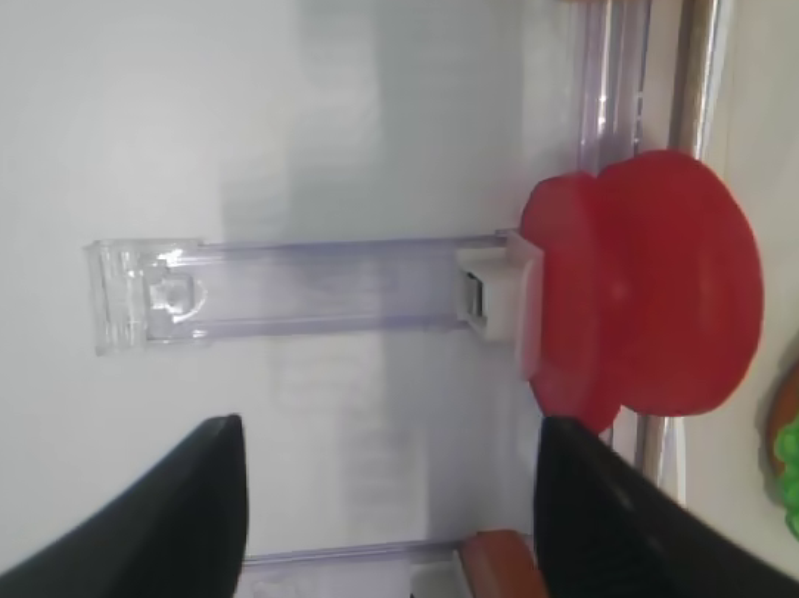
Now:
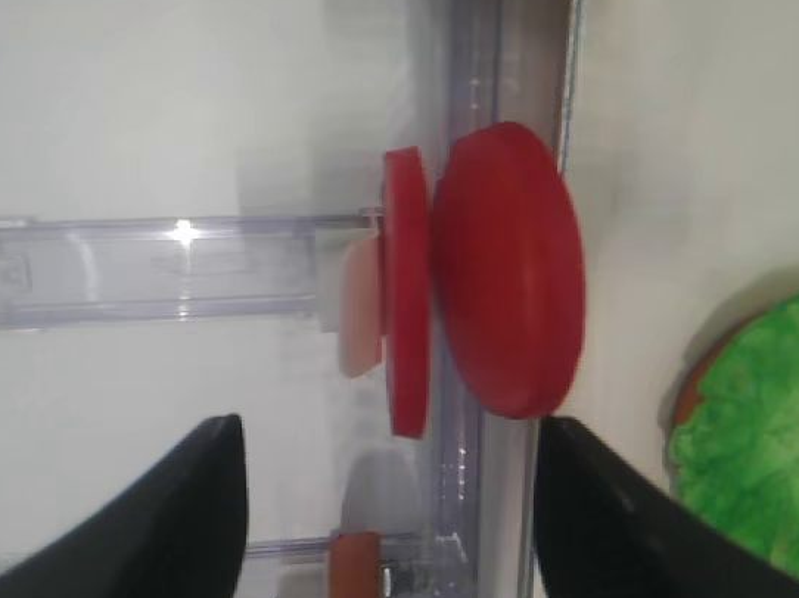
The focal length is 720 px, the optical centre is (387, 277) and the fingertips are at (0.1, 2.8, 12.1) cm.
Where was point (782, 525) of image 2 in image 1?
out of view
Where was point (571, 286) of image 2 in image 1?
[750, 291]
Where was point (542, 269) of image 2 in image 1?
[720, 277]
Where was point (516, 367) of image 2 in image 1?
[690, 367]
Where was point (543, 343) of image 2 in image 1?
[721, 344]
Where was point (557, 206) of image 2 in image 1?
[734, 221]
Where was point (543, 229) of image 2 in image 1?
[722, 241]
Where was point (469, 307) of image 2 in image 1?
[636, 315]
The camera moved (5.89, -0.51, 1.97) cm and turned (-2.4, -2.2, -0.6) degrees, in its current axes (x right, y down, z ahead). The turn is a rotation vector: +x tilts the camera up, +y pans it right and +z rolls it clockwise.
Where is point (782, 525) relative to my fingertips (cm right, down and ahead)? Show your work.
Match in image 1: out of view, so can't triangulate
Estimated depth ~ 26.8 cm
Right of the camera ~ 14.5 cm
Down from the camera ~ 9.1 cm
Offset = (right, down, depth) - fingertips = (14.5, 9.1, 26.8) - (0.1, 2.8, 12.1) = (14.4, 6.3, 14.7) cm
Between the fingers? no
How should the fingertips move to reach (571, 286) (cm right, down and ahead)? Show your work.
Match in image 1: (750, 291)
Lens distortion: small
Without the rotation = (750, 291) rotated by (2.4, 2.2, 0.6) degrees = (785, 265)
Disparity in x = 785 - 571 = 214 px
Pixels from centre = 785 - 387 = 398 px
Depth = (focal length * move right - pixels from centre * move ahead) / disparity = (720 * 5.89 - 398 * 1.97) / 214 = (4240.8 - 784.06) / 214 = 3456.74 / 214 = 16.2 cm
Right of the camera = (x - centre x) * depth / focal length = (571 - 387) * 16.2 / 720 = 4.1 cm
Down from the camera = (y - centre y) * depth / focal length = (286 - 277) * 16.2 / 720 = 0.2 cm
Offset = (right, down, depth) - fingertips = (4.1, 0.2, 16.2) - (0.1, 2.8, 12.1) = (4.0, -2.6, 4.1) cm
Between the fingers? no
